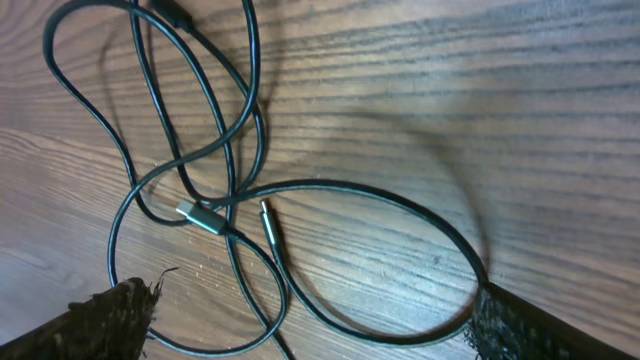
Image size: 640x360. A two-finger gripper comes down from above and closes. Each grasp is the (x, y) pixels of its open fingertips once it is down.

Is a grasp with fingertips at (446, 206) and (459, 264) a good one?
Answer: No

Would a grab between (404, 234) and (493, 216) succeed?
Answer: Yes

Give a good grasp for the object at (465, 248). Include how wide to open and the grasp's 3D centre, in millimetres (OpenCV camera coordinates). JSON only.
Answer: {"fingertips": [[427, 250], [482, 219]], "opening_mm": 32, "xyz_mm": [69, 29, 163]}

